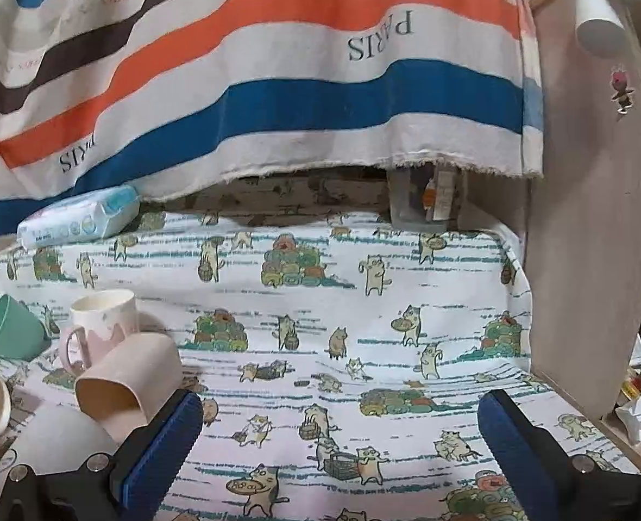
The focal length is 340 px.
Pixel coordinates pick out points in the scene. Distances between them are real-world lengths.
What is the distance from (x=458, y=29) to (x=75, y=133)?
0.595m

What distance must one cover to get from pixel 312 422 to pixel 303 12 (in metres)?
0.449

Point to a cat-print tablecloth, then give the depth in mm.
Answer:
[341,363], 405 mm

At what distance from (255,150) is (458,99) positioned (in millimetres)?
224

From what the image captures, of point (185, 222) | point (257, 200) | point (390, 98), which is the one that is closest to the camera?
point (390, 98)

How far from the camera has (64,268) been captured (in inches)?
15.29

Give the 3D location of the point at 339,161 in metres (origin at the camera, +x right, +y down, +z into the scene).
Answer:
(0.023, -0.124, 0.404)

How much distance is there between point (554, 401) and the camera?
266 millimetres

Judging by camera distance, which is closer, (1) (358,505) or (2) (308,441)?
(1) (358,505)

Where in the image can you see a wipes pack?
[81, 219]

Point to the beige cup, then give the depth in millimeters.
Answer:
(130, 382), 211 millimeters

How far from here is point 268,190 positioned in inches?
21.23

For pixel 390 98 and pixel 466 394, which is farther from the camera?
pixel 390 98

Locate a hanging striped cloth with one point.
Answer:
(255, 64)

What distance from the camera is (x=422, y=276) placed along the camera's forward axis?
15.79 inches

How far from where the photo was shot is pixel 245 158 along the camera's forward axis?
0.348 metres

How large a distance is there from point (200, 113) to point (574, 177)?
1.501 feet

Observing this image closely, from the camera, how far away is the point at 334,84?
374mm

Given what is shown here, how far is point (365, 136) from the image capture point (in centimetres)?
39.2

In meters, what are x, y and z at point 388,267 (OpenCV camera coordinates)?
(0.082, 0.008, 0.397)

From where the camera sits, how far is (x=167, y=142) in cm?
41.3
